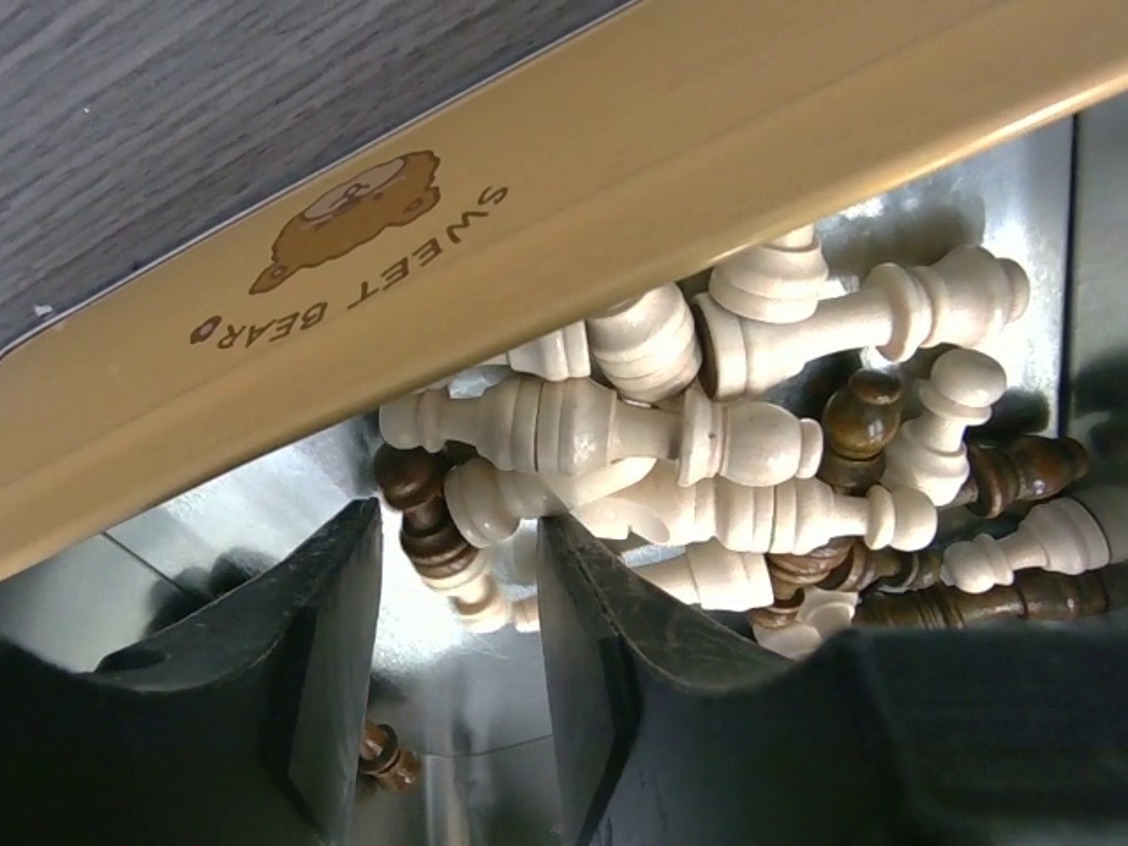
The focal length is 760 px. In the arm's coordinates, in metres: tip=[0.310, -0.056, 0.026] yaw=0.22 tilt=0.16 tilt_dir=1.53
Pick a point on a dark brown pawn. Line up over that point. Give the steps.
Dark brown pawn: pixel (409, 467)
Spot straight below the gripper: (452, 519)
Gap right in the image ≈ -0.007 m
Gap up in the image ≈ 0.018 m
Image right, in the arm's axes = (cos(yaw), sin(yaw)) = (cos(0.22), sin(0.22)) = (0.976, 0.218)
Image up, in the arm's axes = (-sin(yaw), cos(yaw)) = (-0.218, 0.976)
Move = gap right * image right + gap up * image up = -0.007 * (0.976, 0.218) + 0.018 * (-0.218, 0.976) = (-0.011, 0.016) m
New position = tip + move = (0.310, -0.056) + (-0.011, 0.016) = (0.299, -0.040) m
Length of the move = sqrt((-0.011)^2 + 0.016^2) = 0.019 m
Already lined up (within 0.02 m)? 0.019 < 0.02, so yes
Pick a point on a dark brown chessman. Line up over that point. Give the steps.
Dark brown chessman: pixel (1047, 594)
Spot straight below the gripper: (452, 519)
Gap right in the image ≈ 0.132 m
Gap up in the image ≈ -0.027 m
Image right, in the arm's axes = (cos(yaw), sin(yaw)) = (cos(0.22), sin(0.22)) = (0.976, 0.218)
Image up, in the arm's axes = (-sin(yaw), cos(yaw)) = (-0.218, 0.976)
Move = gap right * image right + gap up * image up = 0.132 * (0.976, 0.218) + (-0.027) * (-0.218, 0.976) = (0.135, 0.002) m
New position = tip + move = (0.310, -0.056) + (0.135, 0.002) = (0.445, -0.054) m
Length of the move = sqrt(0.135^2 + 0.002^2) = 0.135 m
Already lined up (within 0.02 m)? 0.135 >= 0.02, so no
